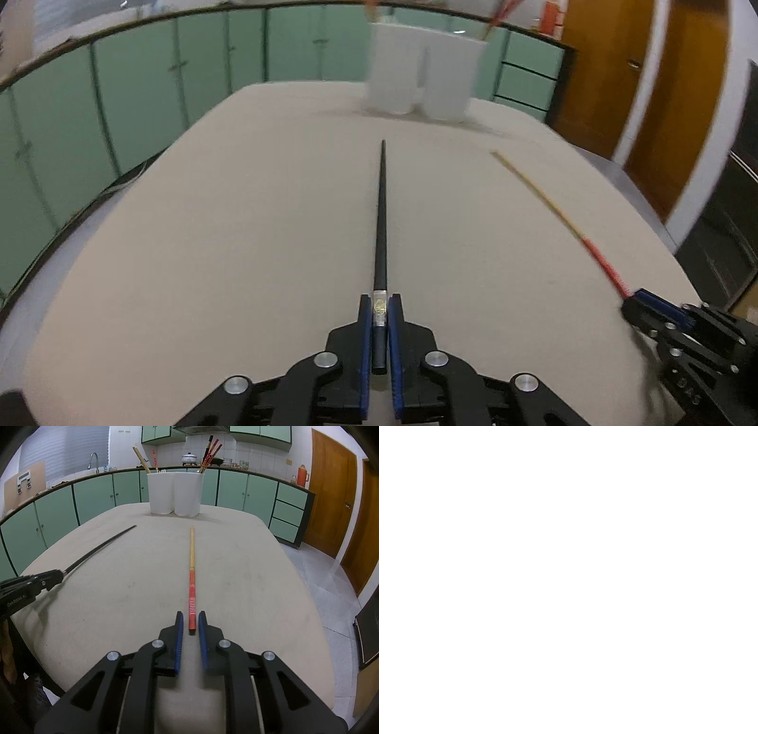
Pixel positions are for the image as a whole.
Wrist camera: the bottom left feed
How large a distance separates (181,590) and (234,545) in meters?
0.142

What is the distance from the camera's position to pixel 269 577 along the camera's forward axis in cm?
18.1

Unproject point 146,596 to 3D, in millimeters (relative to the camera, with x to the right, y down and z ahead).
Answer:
(-45, 16, 146)

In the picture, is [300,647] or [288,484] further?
[288,484]

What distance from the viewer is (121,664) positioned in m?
0.061

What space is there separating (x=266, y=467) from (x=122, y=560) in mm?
2362

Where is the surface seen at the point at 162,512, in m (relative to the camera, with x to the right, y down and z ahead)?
(-0.080, -0.196, 0.377)

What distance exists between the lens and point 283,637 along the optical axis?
112 mm

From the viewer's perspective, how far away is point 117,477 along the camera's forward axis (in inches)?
47.73

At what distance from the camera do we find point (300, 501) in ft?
3.643

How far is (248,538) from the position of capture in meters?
0.274

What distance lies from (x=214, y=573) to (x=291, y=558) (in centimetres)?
154.3

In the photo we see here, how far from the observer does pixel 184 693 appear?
0.260 ft

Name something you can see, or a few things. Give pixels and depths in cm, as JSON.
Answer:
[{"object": "table", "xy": [237, 573], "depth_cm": 18.3}, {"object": "red chopstick", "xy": [192, 578], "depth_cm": 16.4}]

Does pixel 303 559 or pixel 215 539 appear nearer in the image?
pixel 215 539

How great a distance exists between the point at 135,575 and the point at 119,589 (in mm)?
28

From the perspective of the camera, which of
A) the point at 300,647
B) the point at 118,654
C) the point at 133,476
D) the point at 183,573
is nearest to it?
the point at 118,654

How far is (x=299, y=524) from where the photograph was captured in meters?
1.282
